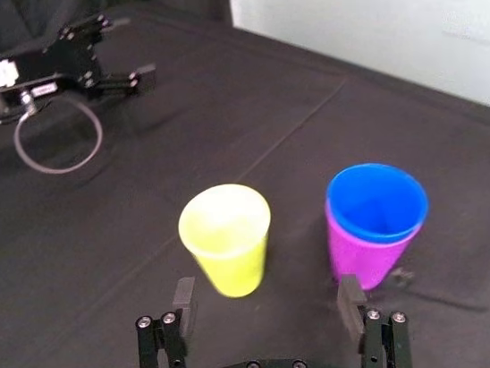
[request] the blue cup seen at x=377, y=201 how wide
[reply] 2.6 inches
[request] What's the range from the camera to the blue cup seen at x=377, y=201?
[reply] 11.0 inches
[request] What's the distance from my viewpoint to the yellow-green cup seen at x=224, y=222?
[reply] 11.3 inches
